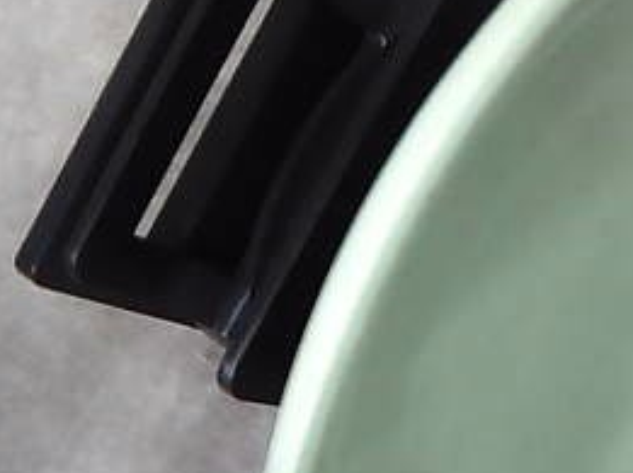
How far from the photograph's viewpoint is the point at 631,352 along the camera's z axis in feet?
0.509

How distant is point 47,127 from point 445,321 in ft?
0.879

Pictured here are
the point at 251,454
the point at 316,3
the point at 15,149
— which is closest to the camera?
the point at 316,3

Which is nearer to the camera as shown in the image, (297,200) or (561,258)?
(561,258)

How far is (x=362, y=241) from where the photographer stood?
0.336 feet

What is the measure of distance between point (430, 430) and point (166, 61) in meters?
0.141

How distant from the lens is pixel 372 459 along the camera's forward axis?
129 millimetres

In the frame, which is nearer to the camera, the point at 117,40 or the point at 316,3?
the point at 316,3

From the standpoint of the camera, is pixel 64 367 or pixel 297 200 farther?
pixel 64 367

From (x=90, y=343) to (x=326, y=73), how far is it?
124mm

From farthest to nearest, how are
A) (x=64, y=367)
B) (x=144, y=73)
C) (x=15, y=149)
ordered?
(x=15, y=149) > (x=64, y=367) > (x=144, y=73)

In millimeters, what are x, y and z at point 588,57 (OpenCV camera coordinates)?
(31, -20, 127)

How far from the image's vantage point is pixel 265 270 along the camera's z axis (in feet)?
0.870

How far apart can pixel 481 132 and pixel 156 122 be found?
0.154 m

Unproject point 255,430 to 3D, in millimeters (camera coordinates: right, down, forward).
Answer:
(-17, 56, 312)

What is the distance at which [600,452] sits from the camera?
0.158 metres

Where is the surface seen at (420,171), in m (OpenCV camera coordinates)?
(0.010, -0.006, 0.101)

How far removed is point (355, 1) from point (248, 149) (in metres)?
0.045

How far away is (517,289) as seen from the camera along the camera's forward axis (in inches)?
5.46

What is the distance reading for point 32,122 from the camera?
0.376 m

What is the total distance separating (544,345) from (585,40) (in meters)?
0.042

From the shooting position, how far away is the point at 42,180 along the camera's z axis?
1.210 ft

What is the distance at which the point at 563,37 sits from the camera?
117mm
